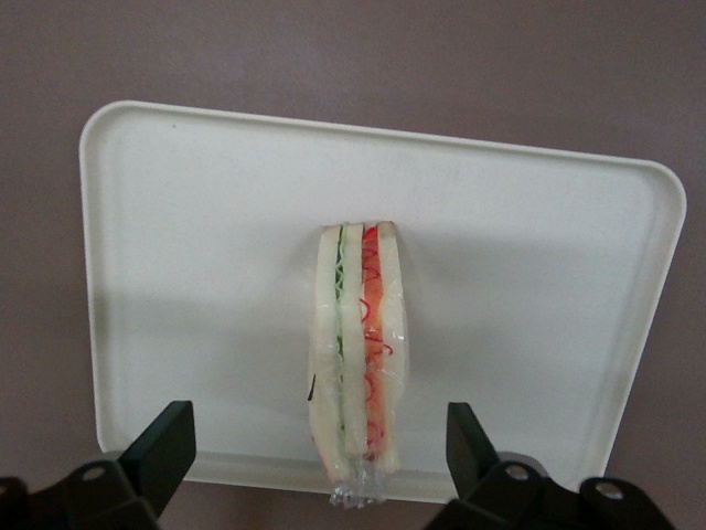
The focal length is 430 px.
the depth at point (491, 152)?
About 10.4 inches
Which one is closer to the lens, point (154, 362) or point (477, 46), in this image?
Point (477, 46)
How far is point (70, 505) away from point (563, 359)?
About 11.6 inches
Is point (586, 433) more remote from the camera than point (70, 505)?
Yes
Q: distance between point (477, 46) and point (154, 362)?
About 11.6 inches
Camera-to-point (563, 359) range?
About 11.8 inches
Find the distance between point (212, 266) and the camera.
About 11.2 inches
